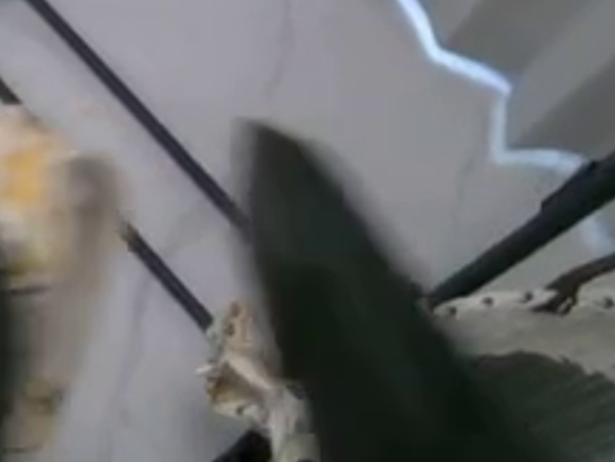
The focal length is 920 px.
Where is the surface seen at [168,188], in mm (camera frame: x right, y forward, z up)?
(-184, 1216, 56)

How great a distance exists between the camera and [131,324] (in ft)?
3.629

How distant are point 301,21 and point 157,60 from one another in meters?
0.271

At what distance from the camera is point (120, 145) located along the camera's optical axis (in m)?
1.211

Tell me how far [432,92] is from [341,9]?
0.632 ft

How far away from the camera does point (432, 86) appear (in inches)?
59.88

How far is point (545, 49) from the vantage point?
147.3 centimetres

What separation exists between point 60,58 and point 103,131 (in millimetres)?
129

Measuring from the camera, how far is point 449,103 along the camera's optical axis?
4.985 ft

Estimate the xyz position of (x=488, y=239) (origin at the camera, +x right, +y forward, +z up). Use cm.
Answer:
(24.8, 142.3, -1.0)

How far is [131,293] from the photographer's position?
112.5 cm

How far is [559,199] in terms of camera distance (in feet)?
2.687

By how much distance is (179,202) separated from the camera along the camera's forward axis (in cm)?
121.4

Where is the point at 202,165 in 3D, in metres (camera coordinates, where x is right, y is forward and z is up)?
(-0.144, 1.261, 0.089)

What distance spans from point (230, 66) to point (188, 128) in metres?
0.144

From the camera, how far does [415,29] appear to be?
5.121ft
